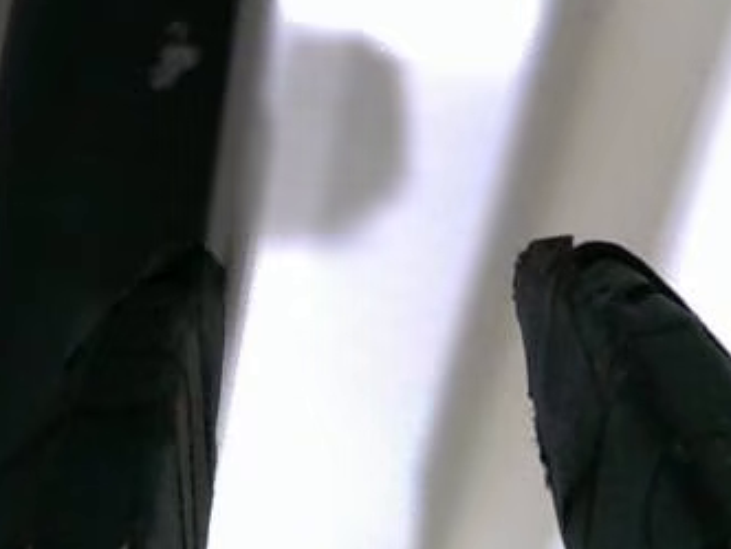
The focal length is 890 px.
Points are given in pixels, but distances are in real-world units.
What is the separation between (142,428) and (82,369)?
0.41 inches

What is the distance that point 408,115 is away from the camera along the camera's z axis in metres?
0.17

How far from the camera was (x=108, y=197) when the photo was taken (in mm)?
166

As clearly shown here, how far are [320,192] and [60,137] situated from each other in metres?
0.05

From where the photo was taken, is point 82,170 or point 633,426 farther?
point 82,170

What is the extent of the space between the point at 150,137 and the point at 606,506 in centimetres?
11.2

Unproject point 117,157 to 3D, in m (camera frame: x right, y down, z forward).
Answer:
(-0.047, -0.022, 0.165)

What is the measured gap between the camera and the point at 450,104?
0.17 metres

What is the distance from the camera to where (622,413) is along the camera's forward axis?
0.08 meters

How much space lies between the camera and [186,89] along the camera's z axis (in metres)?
0.16

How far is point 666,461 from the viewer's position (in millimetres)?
72

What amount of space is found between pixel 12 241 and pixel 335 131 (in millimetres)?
67

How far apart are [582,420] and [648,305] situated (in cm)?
1.2

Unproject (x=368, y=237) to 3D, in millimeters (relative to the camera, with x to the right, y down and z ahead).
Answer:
(0, -7, 171)

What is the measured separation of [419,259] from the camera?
0.17 m

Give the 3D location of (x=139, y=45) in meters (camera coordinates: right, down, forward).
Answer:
(-0.042, -0.042, 0.160)

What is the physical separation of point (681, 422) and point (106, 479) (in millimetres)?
44

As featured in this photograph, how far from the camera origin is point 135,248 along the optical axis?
16.7cm

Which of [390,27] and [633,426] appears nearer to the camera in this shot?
[633,426]

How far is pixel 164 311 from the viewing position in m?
0.08

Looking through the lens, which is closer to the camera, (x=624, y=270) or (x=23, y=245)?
(x=624, y=270)
